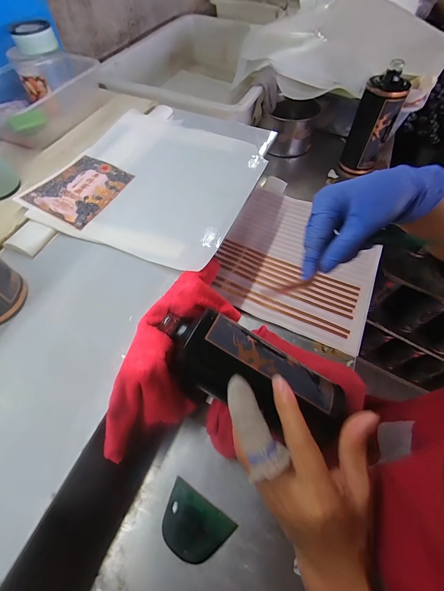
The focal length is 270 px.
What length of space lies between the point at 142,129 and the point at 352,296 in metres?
0.479

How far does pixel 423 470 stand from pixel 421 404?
155 mm

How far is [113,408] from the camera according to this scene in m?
0.260

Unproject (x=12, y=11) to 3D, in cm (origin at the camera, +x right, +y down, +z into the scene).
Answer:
(-35.7, -48.5, 46.9)

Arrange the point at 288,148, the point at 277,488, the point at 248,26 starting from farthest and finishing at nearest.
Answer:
the point at 248,26, the point at 288,148, the point at 277,488

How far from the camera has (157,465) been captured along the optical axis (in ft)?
1.124

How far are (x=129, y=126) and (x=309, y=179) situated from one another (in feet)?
1.379

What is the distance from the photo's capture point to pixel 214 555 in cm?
29.6

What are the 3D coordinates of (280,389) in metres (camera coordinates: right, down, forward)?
(0.044, 0.070, 0.205)

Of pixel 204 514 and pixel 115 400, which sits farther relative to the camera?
pixel 204 514

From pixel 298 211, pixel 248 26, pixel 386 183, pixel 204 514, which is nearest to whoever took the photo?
pixel 386 183

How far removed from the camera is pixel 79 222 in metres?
0.384

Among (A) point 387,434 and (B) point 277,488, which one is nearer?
(B) point 277,488

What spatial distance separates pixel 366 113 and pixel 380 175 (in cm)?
39.7

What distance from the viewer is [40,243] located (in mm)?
361

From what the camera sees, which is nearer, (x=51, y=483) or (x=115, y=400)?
(x=115, y=400)

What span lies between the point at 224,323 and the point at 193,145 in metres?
0.372

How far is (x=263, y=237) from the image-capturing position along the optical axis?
52.8cm

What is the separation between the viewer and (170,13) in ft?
2.807

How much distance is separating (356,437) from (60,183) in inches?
19.13

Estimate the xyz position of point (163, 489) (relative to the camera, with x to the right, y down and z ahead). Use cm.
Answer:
(-6.9, 23.0, 32.5)

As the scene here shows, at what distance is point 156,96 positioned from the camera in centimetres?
55.7

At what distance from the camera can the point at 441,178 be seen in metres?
0.257
